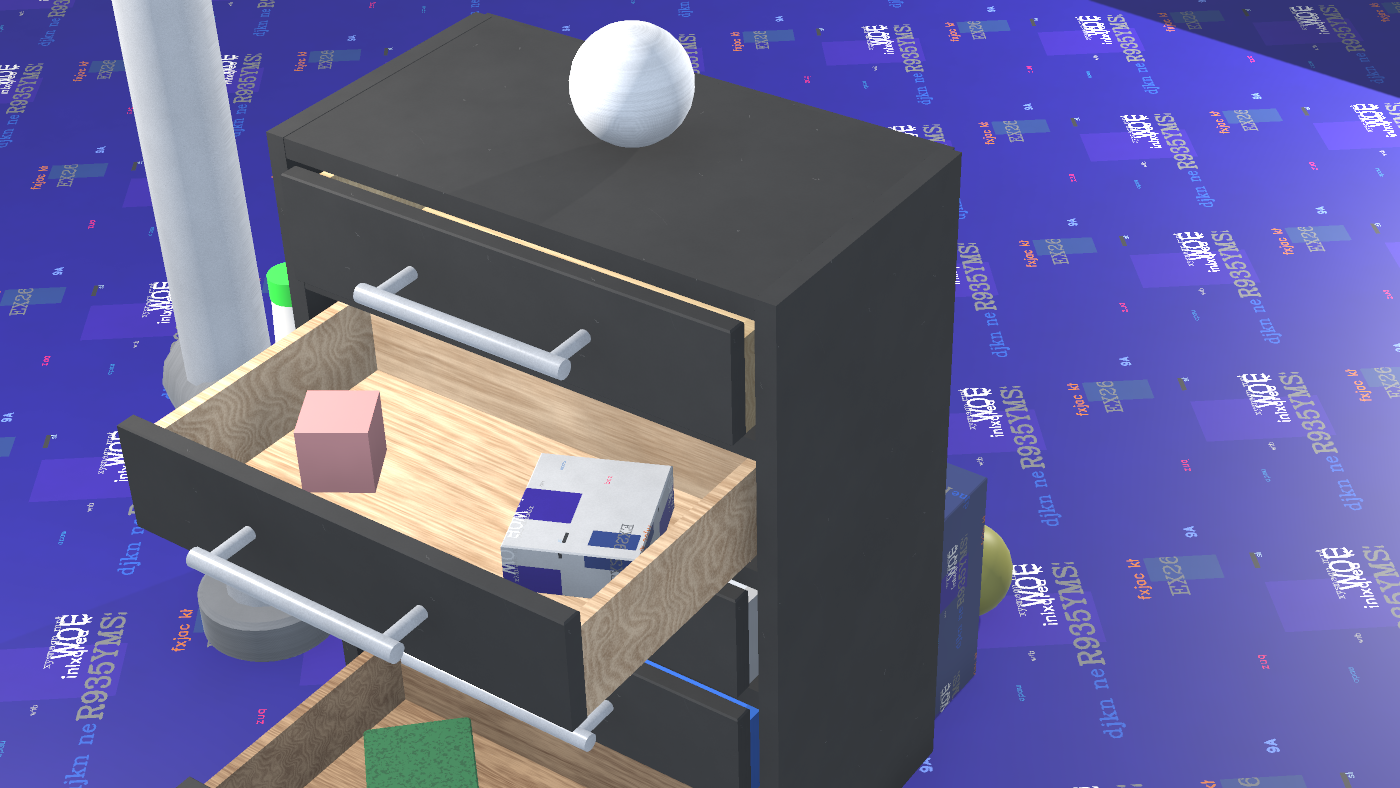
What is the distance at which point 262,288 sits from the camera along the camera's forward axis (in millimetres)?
1916

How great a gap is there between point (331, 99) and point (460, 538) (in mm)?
262

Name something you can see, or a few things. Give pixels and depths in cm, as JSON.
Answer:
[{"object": "cube", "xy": [340, 441], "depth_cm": 120.8}]

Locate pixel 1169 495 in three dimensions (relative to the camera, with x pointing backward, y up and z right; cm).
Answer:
(-164.7, -7.4, 34.5)

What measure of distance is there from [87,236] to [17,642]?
1.826 feet

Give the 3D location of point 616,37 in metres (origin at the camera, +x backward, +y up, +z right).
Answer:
(-1.164, 0.185, -0.043)

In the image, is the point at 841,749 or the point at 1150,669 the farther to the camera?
the point at 1150,669

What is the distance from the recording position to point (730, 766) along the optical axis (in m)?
1.24

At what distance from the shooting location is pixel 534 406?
4.132ft

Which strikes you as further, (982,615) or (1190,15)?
(1190,15)

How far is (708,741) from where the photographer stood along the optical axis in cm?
124.2

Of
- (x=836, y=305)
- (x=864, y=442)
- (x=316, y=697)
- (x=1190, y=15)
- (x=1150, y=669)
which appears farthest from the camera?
(x=1190, y=15)

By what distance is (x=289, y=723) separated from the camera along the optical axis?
1366 mm

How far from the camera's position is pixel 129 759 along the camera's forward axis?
4.734 ft

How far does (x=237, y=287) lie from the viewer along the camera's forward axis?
1.38 m

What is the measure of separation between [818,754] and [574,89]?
40.2cm

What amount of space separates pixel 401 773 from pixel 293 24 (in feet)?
3.92

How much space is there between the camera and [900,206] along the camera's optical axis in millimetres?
1146
